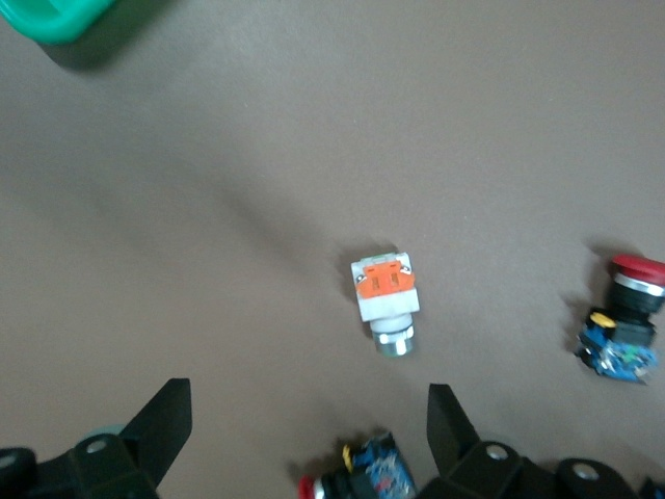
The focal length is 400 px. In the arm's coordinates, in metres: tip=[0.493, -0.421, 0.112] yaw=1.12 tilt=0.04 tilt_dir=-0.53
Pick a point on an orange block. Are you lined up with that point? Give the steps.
Orange block: at (388, 296)
Going straight down, the gripper lands at: (321, 320)
Error right in the image ~ 0.041 m
Error up in the image ~ 0.025 m
Image right, in the arm's axes = (cos(yaw), sin(yaw)) = (cos(1.12), sin(1.12)) = (0.436, 0.900)
Image up, in the arm's axes = (-sin(yaw), cos(yaw)) = (-0.900, 0.436)
Move = error right * image right + error up * image up = 0.041 * (0.436, 0.900) + 0.025 * (-0.900, 0.436) = (-0.005, 0.048) m
Target = tip + move = (0.493, -0.421) + (-0.005, 0.048) = (0.488, -0.373) m
Length of the move = sqrt((-0.005)**2 + 0.048**2) = 0.048 m
Lined up (within 0.02 m)? 0.048 >= 0.02, so no
